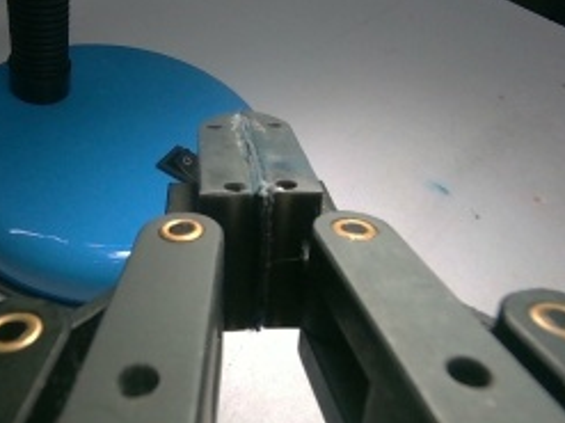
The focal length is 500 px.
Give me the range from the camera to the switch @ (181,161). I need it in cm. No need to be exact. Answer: 19cm
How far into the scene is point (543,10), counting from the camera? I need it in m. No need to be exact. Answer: 0.53m
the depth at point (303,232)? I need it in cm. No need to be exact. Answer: 9cm
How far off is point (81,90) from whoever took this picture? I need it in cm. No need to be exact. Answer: 20cm
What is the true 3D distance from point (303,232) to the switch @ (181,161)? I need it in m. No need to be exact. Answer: 0.11m
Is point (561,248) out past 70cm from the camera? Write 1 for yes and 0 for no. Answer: 0
